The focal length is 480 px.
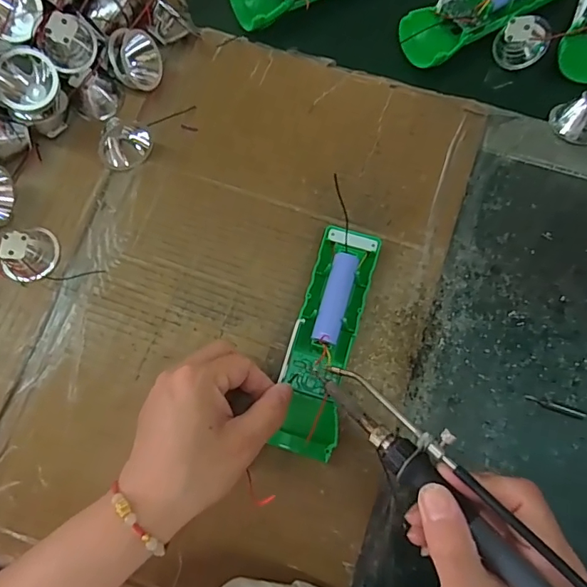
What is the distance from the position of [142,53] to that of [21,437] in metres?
0.299

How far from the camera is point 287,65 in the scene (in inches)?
15.34

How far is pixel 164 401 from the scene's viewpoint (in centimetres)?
26.0

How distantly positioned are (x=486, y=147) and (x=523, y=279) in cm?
10.5

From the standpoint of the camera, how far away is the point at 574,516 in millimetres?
323

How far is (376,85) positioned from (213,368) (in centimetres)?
26.0

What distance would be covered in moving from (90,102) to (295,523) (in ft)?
1.136

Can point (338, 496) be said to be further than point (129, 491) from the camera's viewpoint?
Yes

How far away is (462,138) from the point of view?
14.48 inches

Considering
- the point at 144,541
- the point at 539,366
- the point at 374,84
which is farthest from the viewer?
the point at 374,84

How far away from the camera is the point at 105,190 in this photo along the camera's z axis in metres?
0.368

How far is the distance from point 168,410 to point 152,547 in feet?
0.216

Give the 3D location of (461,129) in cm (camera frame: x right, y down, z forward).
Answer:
(12.9, -12.6, 36.9)

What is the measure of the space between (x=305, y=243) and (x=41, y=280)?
0.199 meters

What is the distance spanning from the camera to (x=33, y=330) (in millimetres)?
339

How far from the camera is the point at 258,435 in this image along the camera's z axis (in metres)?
0.271

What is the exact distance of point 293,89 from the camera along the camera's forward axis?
385mm

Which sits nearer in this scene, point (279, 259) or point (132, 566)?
point (132, 566)

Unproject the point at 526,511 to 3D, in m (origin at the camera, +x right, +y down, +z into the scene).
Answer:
(0.112, 0.104, 0.233)

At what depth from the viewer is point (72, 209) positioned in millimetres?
362

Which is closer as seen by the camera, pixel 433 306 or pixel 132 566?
pixel 132 566

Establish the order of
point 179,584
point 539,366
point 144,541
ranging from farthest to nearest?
1. point 539,366
2. point 179,584
3. point 144,541

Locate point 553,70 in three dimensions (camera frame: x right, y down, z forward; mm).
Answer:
(206, -177, 385)
